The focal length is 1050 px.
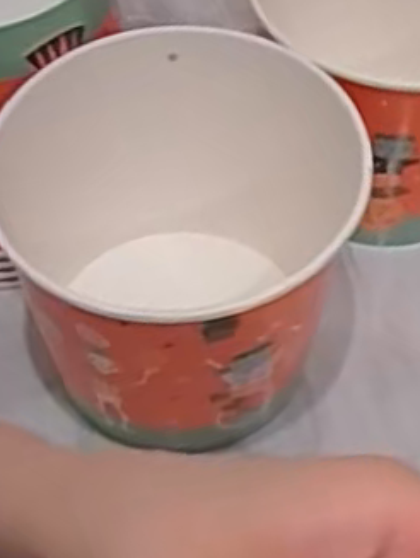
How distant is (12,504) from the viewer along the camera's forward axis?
0.249m

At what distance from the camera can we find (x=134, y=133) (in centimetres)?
52.6

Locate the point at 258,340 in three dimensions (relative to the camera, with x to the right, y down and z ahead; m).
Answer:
(0.020, 0.024, 0.428)

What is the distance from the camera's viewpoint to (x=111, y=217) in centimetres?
55.5

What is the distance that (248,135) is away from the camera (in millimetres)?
530

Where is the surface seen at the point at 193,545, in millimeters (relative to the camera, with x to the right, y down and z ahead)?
(-3, 55, 223)

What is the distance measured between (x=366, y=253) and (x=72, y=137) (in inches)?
6.94

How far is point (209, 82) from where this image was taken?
1.659 ft

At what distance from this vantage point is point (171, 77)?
0.504 metres

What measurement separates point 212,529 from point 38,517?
42mm

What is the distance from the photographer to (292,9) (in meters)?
0.605

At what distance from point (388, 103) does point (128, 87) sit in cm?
12.6

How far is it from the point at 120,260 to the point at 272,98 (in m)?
0.125

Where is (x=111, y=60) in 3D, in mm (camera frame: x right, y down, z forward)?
(-47, -104, 490)

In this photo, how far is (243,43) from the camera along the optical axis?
48.8cm

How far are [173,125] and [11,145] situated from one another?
8.2 centimetres

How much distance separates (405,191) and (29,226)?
0.635ft

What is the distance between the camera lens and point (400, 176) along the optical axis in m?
0.523
